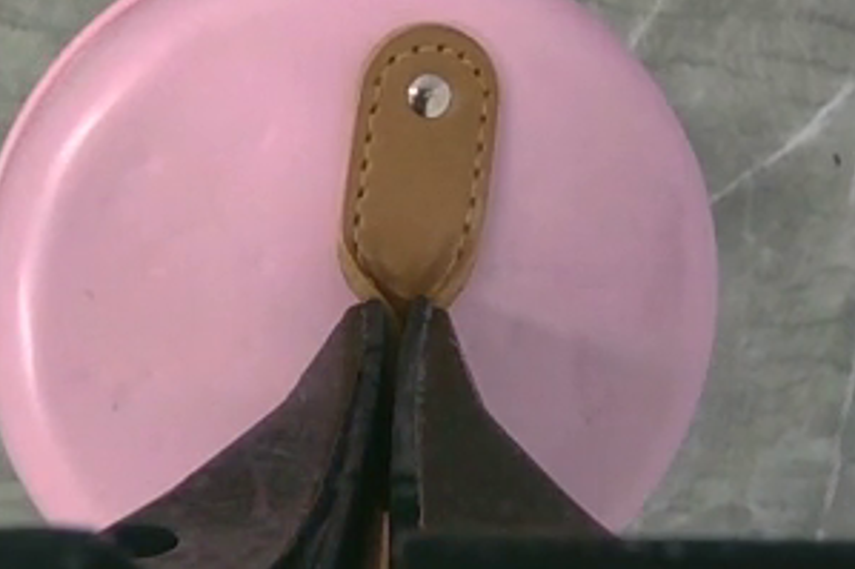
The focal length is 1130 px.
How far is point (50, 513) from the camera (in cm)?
14.9
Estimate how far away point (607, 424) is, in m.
0.163
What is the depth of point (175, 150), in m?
0.144
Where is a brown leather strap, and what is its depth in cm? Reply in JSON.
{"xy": [418, 184], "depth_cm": 14.9}
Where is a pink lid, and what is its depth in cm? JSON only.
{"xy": [164, 290], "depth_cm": 14.6}
